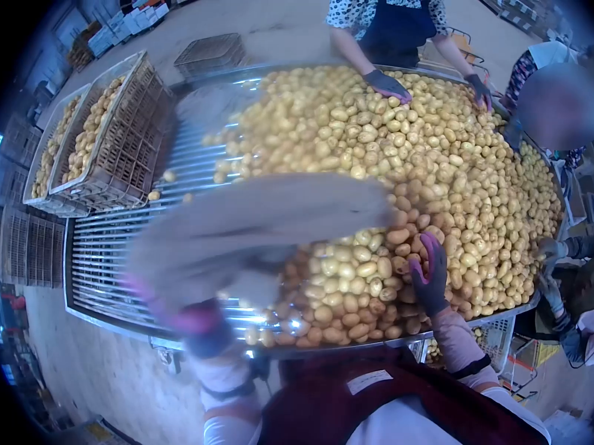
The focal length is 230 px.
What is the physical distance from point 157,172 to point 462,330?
3.266 feet

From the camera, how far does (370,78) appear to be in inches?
24.71

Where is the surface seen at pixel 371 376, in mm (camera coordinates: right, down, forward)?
(103, 226, 263)

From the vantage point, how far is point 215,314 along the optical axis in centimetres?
22.4

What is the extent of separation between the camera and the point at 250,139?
0.653m

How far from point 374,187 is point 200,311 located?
1.101ft

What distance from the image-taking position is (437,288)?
379 millimetres

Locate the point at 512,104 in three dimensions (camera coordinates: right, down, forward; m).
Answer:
(0.948, -0.558, 0.568)

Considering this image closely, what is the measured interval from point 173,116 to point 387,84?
0.767 meters

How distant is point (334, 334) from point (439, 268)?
11.29 inches

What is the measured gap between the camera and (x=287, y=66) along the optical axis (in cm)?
71.3

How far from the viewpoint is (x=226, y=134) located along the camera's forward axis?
0.667m

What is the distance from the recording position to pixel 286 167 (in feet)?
2.031

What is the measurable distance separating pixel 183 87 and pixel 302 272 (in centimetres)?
83.1

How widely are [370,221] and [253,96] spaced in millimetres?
586

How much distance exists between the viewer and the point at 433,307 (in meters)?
0.378

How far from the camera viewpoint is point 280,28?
1656mm

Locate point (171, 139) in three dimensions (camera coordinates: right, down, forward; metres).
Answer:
(-0.460, -0.298, 0.698)
